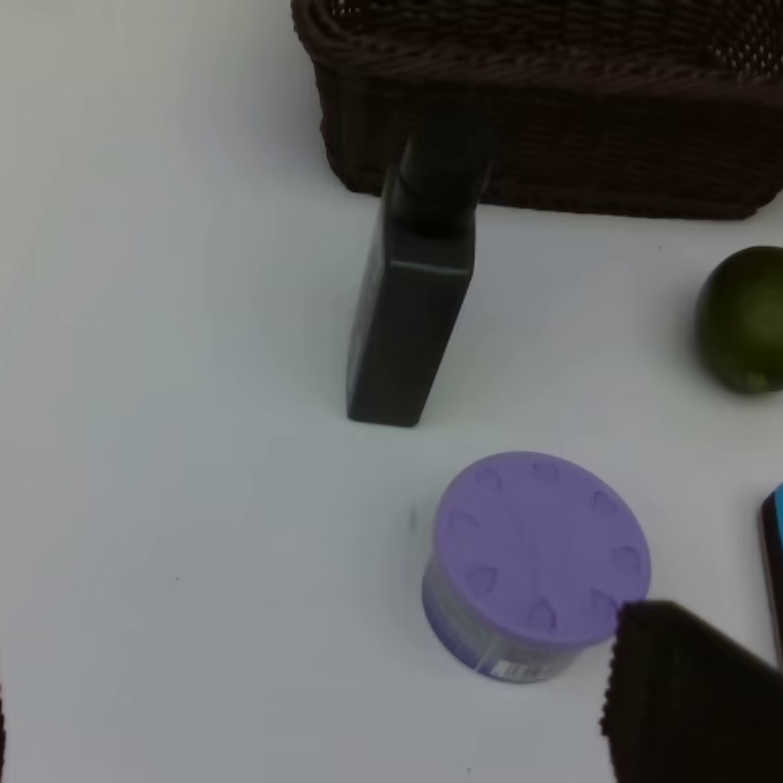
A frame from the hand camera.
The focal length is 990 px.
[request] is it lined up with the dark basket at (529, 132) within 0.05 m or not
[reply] No.
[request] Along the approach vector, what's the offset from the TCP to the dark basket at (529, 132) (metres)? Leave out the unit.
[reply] 0.383
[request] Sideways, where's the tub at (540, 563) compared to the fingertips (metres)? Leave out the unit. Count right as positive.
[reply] 0.090
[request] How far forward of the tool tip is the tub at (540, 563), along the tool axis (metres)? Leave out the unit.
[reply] 0.194
